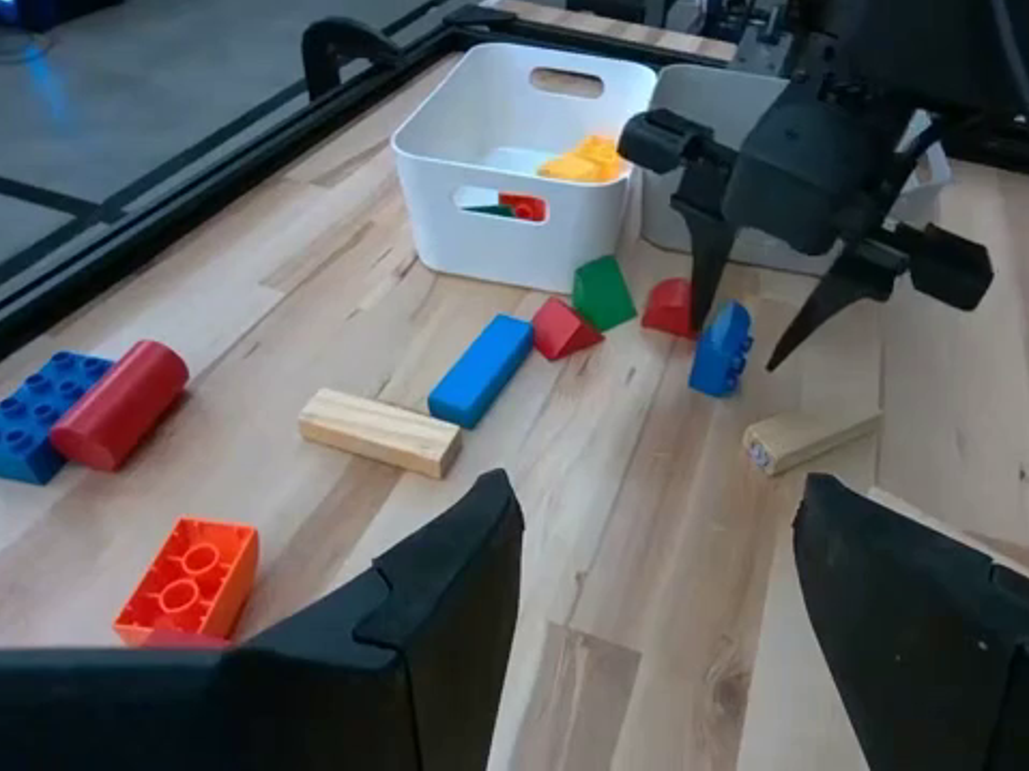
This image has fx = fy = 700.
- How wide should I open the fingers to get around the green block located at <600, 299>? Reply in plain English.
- 3.7cm
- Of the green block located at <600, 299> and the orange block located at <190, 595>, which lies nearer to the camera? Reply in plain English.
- It looks like the orange block is nearer.
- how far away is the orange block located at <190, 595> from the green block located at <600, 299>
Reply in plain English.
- Around 25.9cm.
